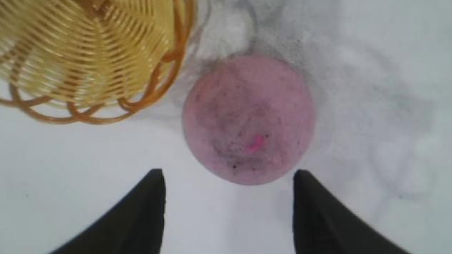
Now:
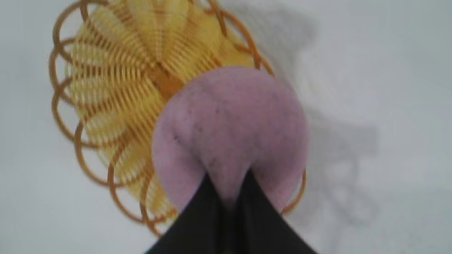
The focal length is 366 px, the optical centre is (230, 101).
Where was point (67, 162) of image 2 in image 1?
out of view
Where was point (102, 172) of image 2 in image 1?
out of view
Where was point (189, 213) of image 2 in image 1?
on the gripper
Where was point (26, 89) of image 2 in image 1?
out of view
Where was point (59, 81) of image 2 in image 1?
out of view
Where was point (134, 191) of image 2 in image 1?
[0, 76]
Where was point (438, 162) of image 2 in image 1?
out of view
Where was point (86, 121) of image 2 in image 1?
out of view
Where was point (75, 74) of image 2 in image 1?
out of view
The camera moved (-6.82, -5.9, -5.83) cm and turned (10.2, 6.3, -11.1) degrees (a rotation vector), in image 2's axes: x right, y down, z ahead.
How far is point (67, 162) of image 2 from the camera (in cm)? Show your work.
In image 1: out of view, so can't triangulate
Depth by eye: about 25.3 cm
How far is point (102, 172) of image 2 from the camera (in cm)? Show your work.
In image 1: out of view, so can't triangulate
Depth by eye: about 21.6 cm
